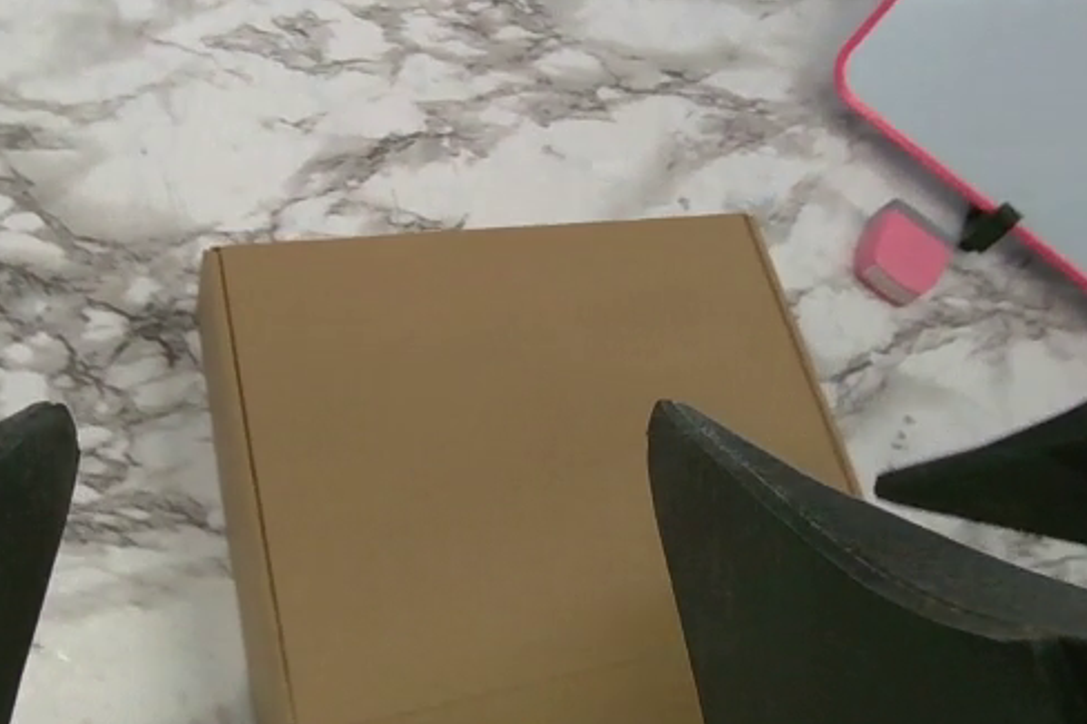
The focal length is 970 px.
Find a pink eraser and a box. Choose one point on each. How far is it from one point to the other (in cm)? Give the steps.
Pink eraser: at (905, 250), depth ≈ 54.0 cm
Box: at (446, 366), depth ≈ 38.5 cm
Offset in the image plane ≈ 27.0 cm
Depth offset = 54.0 - 38.5 = 15.5 cm
Distance = √(offset in the image plane² + depth offset²) = √(27.0² + 15.5²) = 31.1 cm
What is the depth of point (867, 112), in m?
0.578
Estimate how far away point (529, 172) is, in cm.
51.9
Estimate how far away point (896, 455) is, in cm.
50.2
